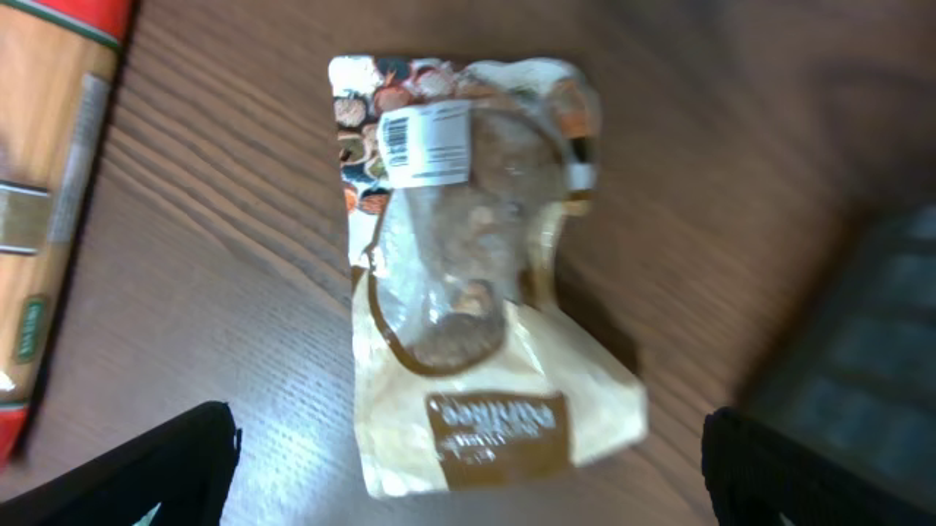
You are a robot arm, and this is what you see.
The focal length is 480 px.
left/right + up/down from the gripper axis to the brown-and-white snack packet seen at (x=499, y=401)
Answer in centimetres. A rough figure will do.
1 cm to the right and 8 cm down
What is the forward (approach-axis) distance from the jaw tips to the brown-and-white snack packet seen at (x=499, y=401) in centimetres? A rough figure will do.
10 cm
